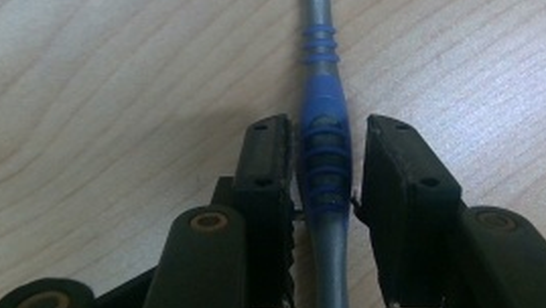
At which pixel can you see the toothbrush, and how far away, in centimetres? (323, 148), 9.2 centimetres
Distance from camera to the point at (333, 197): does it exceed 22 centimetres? No
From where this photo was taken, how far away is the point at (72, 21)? About 11.0 centimetres
